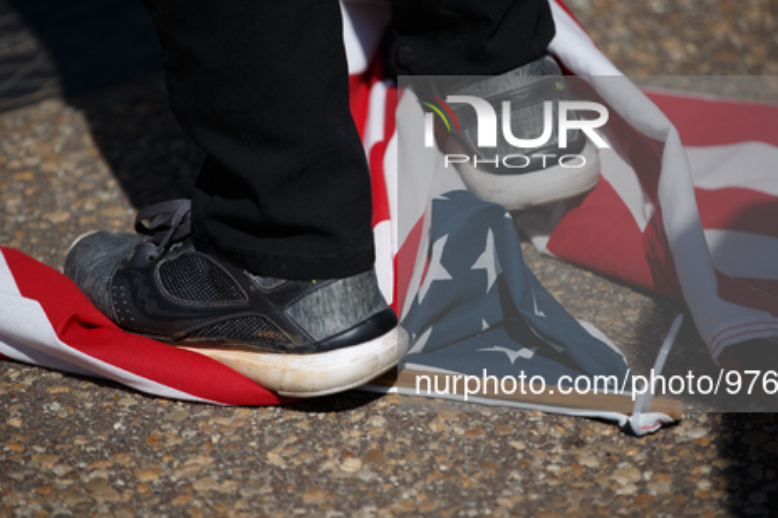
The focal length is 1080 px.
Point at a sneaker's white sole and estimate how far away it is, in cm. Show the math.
Pixel: (316, 366)
Edge pixels: (183, 347), (403, 357)
Size in pixels = √((403 - 183)² + (357 - 347)²) = 220 px
True size ≈ 17.2 cm
Distance from the camera = focal length × true size / size in pixels = 1080 × 17.2 / 220 = 84.4 cm
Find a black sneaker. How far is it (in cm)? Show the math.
Pixel: (238, 307)
Edge pixels: (67, 253), (396, 361)
Size in pixels = √((396 - 67)² + (361 - 253)²) = 346 px
True size ≈ 27.5 cm
Distance from the camera = focal length × true size / size in pixels = 1080 × 27.5 / 346 = 85.8 cm
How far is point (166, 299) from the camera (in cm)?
87.9
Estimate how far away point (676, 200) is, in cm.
93.6
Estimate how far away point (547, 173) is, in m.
0.999
